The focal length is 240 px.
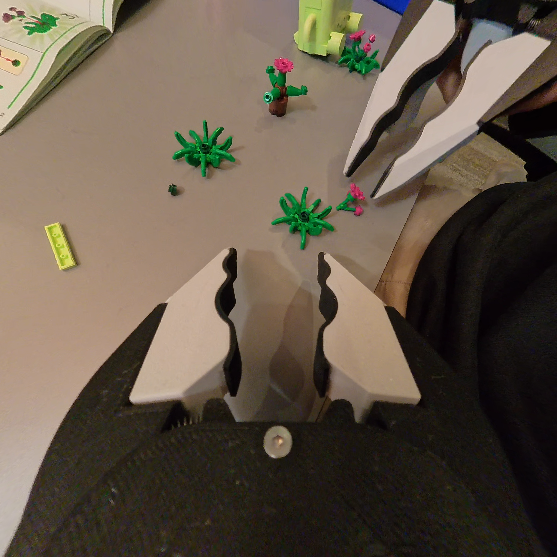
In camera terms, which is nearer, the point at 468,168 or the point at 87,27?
the point at 87,27

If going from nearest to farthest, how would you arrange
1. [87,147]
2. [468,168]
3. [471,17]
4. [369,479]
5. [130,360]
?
[369,479] → [130,360] → [471,17] → [87,147] → [468,168]

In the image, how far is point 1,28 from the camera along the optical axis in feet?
0.604

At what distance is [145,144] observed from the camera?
185 millimetres

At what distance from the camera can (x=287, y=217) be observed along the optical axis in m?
0.172

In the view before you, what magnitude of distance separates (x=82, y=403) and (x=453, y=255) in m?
0.222

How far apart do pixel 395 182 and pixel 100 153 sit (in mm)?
210

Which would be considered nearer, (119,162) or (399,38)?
(399,38)

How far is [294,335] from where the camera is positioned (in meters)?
0.154

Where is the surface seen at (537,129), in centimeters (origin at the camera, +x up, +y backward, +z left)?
(12.0, -18.9, -20.8)

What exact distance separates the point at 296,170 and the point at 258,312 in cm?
12.3

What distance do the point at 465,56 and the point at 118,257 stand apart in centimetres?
25.6

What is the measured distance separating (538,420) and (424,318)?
0.236ft

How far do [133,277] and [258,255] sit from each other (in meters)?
0.080

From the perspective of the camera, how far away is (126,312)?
14.4 cm

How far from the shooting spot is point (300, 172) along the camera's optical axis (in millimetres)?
199

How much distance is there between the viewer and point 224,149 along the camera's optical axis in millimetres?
188

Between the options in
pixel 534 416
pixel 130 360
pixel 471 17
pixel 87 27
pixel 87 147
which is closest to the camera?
pixel 130 360

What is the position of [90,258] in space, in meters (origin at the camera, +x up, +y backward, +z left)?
(0.013, -0.152, 0.116)

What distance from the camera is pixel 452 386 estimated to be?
6.4 cm

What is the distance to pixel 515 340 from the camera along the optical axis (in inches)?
5.03

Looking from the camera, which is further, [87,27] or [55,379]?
[87,27]

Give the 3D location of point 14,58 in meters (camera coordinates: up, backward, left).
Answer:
(0.162, -0.179, 0.194)
